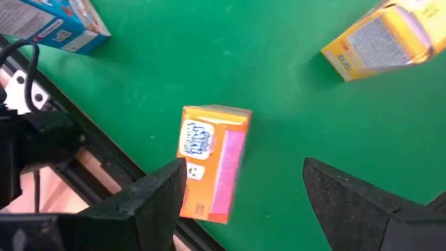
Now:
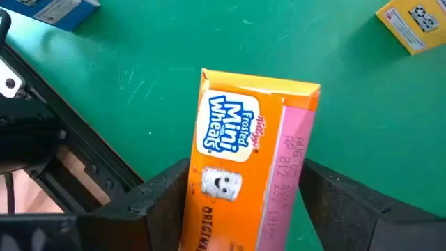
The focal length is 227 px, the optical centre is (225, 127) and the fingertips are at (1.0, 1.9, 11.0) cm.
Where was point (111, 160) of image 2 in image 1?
[121, 158]
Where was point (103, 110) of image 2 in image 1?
[114, 118]
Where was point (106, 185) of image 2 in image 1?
[118, 177]
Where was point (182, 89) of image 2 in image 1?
[177, 103]
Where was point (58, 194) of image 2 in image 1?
[78, 185]
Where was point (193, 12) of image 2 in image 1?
[186, 43]
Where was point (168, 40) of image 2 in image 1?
[165, 64]
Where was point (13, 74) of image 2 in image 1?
[41, 90]
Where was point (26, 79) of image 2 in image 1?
[51, 94]
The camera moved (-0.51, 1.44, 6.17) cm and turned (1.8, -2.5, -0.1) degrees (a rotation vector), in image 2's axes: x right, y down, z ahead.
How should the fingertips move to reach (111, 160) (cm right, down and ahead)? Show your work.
Same point in image 1: (121, 158)
Lens distortion: small
Corrected for the turn = (121, 158) rotated by (-1.8, 2.5, 0.1) degrees = (132, 164)
Shift in x = 132 - 111 = 21 px
Pixels from centre = 132 - 225 = -93 px
Depth = (focal length * move right - pixels from centre * move ahead) / shift = (227 * (-0.51) - (-93) * 6.17) / 21 = (-115.77 - (-573.81)) / 21 = 458.04 / 21 = 21.8 cm
Right of the camera ~ -11.1 cm
Down from the camera ~ 3.1 cm
From the fingertips = (right, down, depth) - fingertips = (-11.1, 3.1, 21.8) - (1.0, 1.9, 11.0) = (-12.1, 1.2, 10.8) cm
Between the fingers? no
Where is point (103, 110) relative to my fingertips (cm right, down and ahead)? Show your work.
Same point in image 1: (114, 118)
Lens distortion: small
Corrected for the turn = (114, 118) rotated by (-1.8, 2.5, 0.1) degrees = (126, 125)
Shift in x = 126 - 103 = 23 px
Pixels from centre = 126 - 225 = -99 px
Depth = (focal length * move right - pixels from centre * move ahead) / shift = (227 * (-0.51) - (-99) * 6.17) / 23 = (-115.77 - (-610.83)) / 23 = 495.06 / 23 = 21.5 cm
Right of the camera = (x - centre x) * depth / focal length = (103 - 225) * 21.5 / 227 = -11.6 cm
Down from the camera = (y - centre y) * depth / focal length = (110 - 127) * 21.5 / 227 = -1.6 cm
From the fingertips = (right, down, depth) - fingertips = (-11.6, -1.6, 21.5) - (1.0, 1.9, 11.0) = (-12.6, -3.5, 10.5) cm
Between the fingers? no
